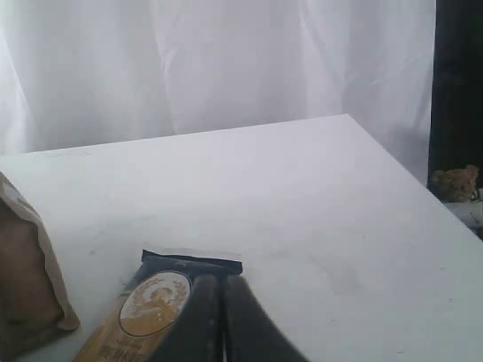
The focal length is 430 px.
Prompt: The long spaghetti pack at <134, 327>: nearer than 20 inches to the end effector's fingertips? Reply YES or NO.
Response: YES.

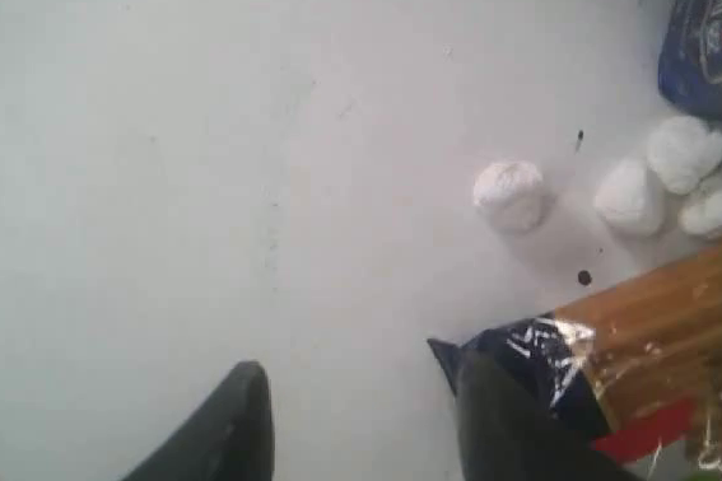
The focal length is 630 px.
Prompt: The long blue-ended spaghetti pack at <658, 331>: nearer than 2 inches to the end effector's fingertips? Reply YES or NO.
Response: NO.

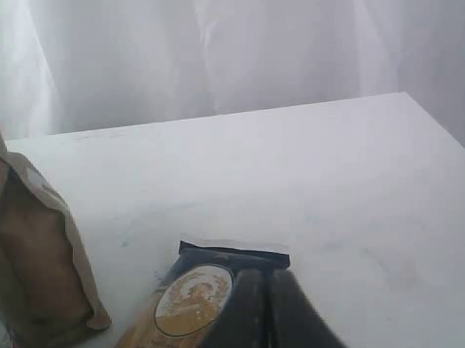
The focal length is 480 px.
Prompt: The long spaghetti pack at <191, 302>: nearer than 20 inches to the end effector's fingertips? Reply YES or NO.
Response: YES.

